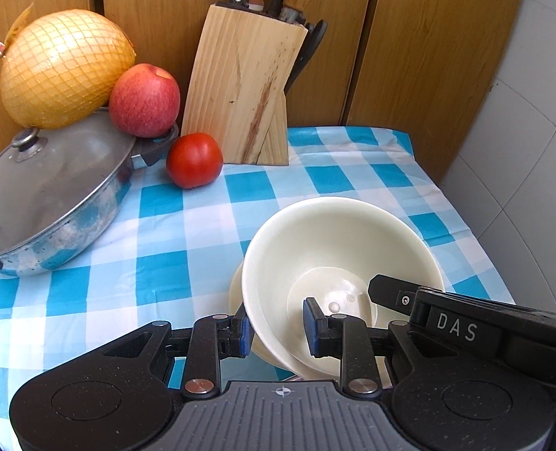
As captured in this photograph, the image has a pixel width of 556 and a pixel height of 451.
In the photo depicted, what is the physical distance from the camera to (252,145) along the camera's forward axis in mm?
359

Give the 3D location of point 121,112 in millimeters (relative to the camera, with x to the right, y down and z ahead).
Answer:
(-159, -117, 234)

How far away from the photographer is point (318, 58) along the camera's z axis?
14.61 inches

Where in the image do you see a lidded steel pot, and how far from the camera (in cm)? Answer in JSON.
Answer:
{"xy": [53, 204], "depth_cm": 28.3}

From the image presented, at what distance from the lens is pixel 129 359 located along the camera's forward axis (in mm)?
65

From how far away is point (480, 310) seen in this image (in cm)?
6.5

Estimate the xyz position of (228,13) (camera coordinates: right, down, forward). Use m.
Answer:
(-0.053, -0.225, 0.226)

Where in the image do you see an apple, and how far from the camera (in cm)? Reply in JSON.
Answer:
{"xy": [144, 100], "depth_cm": 23.3}

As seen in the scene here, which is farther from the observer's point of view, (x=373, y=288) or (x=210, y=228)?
(x=210, y=228)

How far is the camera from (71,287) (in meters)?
0.23

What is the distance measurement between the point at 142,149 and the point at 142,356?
0.878 ft

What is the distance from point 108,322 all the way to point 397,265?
24.6 cm

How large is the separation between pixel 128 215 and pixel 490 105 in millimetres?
757

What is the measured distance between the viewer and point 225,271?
0.26 meters

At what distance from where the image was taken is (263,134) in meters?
0.35

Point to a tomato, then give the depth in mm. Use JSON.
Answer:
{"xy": [194, 160], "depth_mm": 303}

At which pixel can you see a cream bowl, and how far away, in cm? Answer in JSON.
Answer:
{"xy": [339, 249], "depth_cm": 17.8}

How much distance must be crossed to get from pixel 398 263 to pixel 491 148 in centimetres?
59.3

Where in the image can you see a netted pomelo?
(64, 59)

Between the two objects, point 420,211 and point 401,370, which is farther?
point 420,211

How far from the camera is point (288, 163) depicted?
389 millimetres

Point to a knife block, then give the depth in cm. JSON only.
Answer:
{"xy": [243, 89], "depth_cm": 29.9}

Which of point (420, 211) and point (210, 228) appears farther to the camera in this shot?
point (420, 211)
